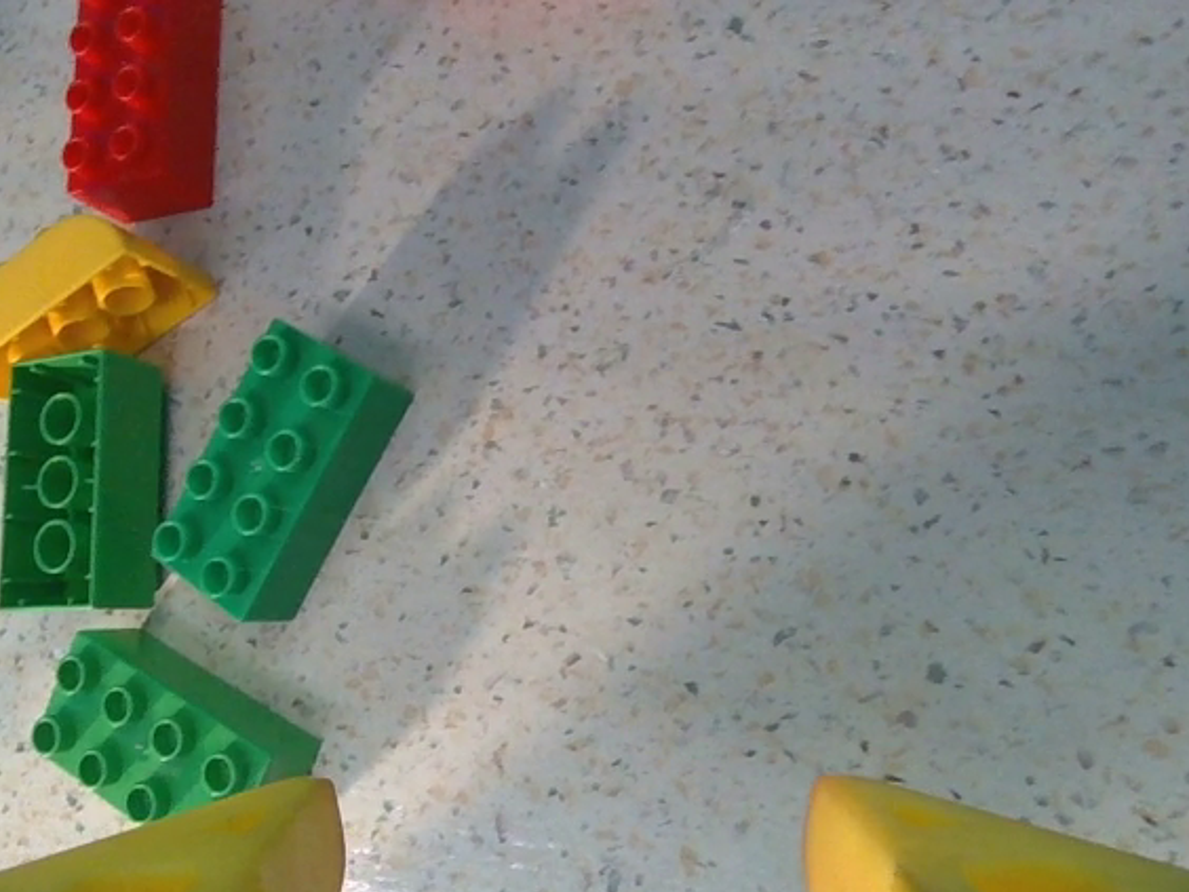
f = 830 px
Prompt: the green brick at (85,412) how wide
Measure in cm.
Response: Roughly 3.7 cm.

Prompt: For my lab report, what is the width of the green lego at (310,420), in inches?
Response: Roughly 1.4 in.

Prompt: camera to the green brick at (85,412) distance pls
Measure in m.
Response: Roughly 0.204 m.

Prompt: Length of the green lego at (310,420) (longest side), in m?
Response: Roughly 0.061 m.

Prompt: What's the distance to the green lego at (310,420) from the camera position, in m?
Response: Roughly 0.183 m.

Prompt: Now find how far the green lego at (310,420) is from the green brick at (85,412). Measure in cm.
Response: Roughly 6.7 cm.

